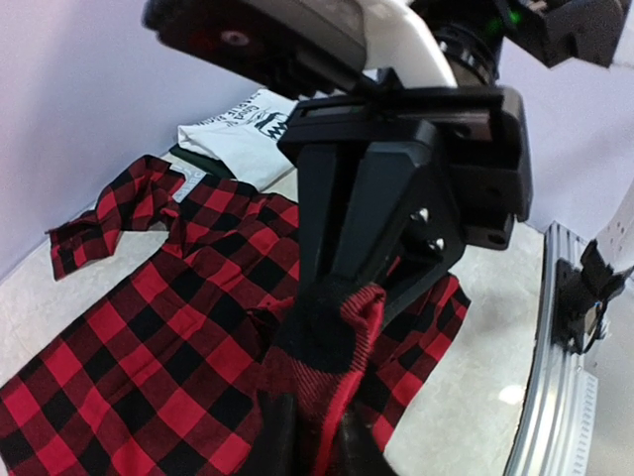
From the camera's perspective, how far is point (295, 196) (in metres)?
0.55

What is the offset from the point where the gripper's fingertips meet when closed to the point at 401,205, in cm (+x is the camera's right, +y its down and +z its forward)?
(2.5, -6.0, 0.2)

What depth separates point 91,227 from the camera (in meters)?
0.43

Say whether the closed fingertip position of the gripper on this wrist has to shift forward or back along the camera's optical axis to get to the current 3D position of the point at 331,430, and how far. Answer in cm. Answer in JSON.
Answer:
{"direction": "back", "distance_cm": 1.9}

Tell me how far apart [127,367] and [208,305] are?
124 millimetres

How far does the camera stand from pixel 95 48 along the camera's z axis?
1.173ft

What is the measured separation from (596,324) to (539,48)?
537mm

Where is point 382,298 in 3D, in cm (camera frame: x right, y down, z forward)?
(2.0, 1.9, 9.5)

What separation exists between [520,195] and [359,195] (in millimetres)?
59

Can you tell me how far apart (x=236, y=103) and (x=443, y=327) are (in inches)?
24.08

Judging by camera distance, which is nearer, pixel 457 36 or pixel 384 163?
pixel 384 163

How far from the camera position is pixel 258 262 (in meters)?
0.44

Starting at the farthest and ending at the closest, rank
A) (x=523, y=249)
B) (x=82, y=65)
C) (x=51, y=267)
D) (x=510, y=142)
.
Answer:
(x=523, y=249) → (x=51, y=267) → (x=82, y=65) → (x=510, y=142)

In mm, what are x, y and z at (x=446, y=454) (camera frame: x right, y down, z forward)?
(149, 251, 305)

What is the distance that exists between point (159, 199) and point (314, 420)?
0.47m

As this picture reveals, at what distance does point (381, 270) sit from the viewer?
100 millimetres

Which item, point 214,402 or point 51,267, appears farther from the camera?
point 51,267

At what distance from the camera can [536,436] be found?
0.32m

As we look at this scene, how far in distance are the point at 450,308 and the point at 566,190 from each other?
40.7cm

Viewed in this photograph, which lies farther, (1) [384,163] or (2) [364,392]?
(2) [364,392]

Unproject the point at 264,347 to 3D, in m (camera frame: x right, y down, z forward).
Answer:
(-0.058, 0.130, 0.366)

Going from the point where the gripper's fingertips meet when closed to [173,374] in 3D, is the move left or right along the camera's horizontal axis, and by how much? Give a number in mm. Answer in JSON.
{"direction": "left", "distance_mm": 155}

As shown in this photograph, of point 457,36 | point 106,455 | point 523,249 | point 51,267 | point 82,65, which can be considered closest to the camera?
point 457,36

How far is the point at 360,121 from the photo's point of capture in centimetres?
11.4

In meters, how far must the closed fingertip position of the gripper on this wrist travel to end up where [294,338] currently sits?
0.02

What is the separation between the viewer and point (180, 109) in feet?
1.87

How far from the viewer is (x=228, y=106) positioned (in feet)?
2.25
